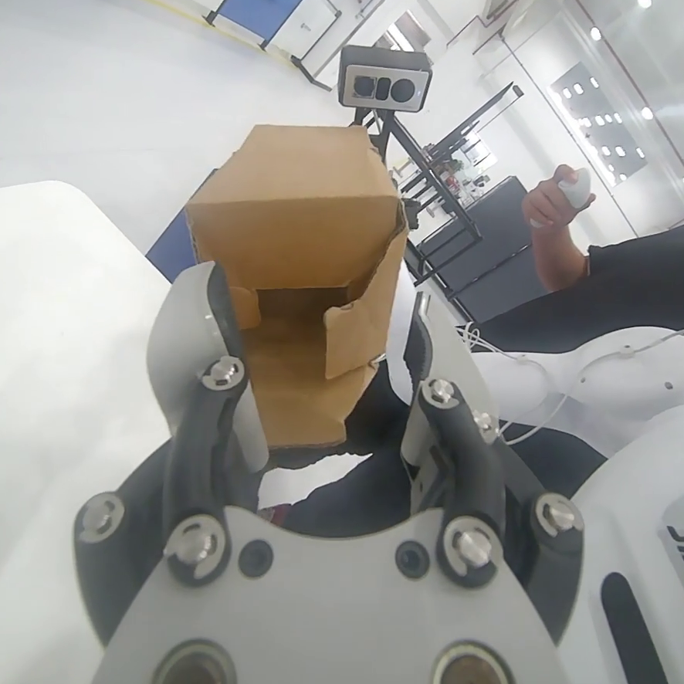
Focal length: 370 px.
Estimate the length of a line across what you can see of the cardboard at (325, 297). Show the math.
Real size ≈ 14.1 cm
Edge pixels: (259, 126), (362, 392)
Size in the image = √((362 − 259)² + (392 − 126)²) = 285 px
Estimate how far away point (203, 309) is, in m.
0.10
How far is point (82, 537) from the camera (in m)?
0.06
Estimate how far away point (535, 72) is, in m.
5.83
